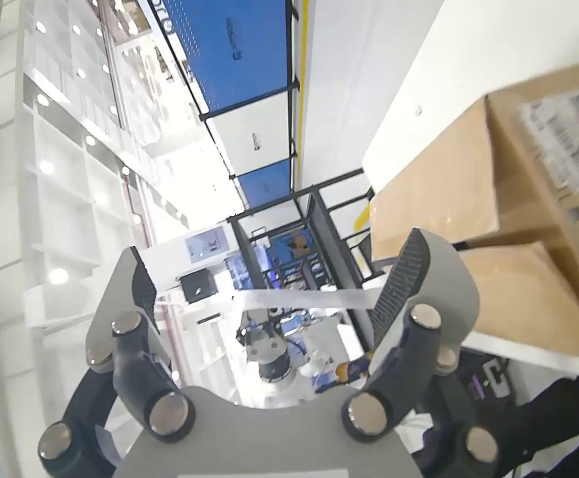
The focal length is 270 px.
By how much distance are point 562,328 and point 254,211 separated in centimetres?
91.8

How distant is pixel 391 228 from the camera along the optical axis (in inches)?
17.19

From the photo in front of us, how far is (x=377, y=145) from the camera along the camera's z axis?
0.742 metres

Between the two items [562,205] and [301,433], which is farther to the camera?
[562,205]

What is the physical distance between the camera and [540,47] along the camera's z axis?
27.1 cm

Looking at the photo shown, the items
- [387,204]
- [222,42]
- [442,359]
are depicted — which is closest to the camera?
[442,359]

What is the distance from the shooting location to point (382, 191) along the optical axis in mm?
464

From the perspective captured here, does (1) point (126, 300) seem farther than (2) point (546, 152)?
No

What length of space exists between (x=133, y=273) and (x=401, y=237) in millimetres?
372

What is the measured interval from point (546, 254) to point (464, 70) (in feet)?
1.096

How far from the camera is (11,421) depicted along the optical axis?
7.545ft

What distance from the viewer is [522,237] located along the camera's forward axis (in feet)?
0.759

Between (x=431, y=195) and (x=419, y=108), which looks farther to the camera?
(x=419, y=108)

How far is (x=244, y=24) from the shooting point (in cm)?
203.3

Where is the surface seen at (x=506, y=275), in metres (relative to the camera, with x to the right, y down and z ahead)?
(0.193, 0.035, 0.234)

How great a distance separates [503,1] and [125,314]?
487mm

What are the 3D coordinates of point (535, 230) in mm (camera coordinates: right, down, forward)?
(206, -5, 215)

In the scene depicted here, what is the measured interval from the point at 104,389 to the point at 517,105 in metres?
0.318

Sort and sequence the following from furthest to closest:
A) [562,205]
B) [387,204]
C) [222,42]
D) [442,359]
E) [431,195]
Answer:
[222,42]
[387,204]
[431,195]
[562,205]
[442,359]

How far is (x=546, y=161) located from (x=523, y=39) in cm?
21.3

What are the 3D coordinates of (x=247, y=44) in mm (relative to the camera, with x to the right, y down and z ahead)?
(-384, -1720, 2208)

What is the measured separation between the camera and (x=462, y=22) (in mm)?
347

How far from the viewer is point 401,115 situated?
1.916ft
